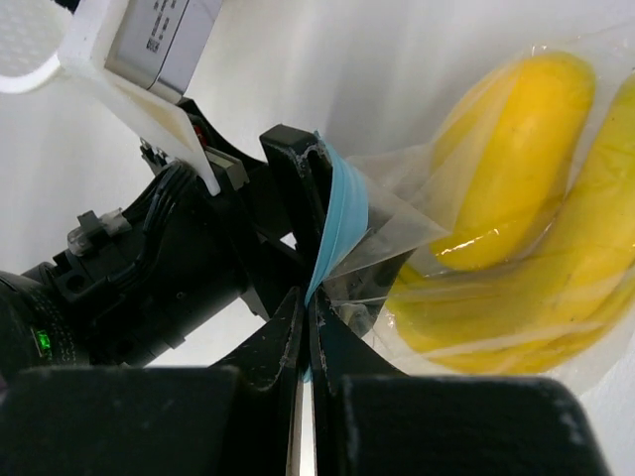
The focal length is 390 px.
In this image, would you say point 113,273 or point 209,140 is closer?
point 113,273

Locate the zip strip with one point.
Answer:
(339, 223)

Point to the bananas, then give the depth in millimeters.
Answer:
(516, 198), 197 millimeters

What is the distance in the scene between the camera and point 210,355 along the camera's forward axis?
0.327 metres

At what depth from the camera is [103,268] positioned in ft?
0.469

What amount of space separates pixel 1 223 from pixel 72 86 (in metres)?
0.179

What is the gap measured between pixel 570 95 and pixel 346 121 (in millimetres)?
128

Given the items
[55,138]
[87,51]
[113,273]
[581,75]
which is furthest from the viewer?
[55,138]

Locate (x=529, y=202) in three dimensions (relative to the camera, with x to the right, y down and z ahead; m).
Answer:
(0.108, -0.020, 0.197)

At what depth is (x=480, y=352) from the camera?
21.5 centimetres

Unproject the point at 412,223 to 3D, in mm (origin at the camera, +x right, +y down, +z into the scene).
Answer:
(46, -9, 190)

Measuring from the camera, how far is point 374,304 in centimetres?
17.5

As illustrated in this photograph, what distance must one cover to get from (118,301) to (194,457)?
0.412 feet

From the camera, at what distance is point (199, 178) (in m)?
0.141

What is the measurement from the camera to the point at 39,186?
384 millimetres

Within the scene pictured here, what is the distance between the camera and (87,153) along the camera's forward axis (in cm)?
35.4

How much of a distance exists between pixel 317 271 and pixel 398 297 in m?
0.107

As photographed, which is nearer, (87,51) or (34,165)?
(87,51)

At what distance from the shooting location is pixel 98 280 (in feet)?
0.454
